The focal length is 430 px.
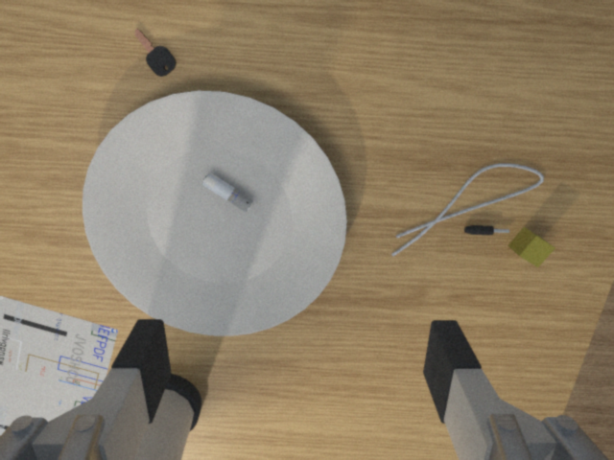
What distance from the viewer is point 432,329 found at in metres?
0.144

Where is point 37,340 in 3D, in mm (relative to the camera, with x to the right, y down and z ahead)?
(-310, 128, 494)

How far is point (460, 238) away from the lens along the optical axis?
0.455 meters

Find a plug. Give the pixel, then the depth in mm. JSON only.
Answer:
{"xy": [484, 230], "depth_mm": 442}

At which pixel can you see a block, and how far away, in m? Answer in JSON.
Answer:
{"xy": [531, 246], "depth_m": 0.432}

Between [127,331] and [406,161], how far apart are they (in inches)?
14.24

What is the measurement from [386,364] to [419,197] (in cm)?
21.1

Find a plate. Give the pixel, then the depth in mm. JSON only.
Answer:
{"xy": [201, 233], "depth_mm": 443}

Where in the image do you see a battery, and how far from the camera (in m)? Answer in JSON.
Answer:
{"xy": [227, 192], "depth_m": 0.413}

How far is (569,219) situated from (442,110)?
0.184m

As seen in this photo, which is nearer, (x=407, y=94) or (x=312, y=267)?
(x=407, y=94)

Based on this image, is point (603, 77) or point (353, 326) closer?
point (603, 77)

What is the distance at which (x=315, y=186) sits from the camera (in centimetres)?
41.5

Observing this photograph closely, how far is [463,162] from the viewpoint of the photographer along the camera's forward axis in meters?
0.424

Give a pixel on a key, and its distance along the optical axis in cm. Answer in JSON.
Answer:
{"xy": [156, 57], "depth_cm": 38.0}

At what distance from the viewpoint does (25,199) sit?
431 millimetres

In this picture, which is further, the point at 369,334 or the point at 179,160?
the point at 369,334

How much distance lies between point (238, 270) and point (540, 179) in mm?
324

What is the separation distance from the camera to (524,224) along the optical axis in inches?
17.74

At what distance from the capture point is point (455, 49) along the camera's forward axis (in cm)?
38.5

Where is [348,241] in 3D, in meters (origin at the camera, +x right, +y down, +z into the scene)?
(0.044, 0.012, 0.454)

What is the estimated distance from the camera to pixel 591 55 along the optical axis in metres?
0.389
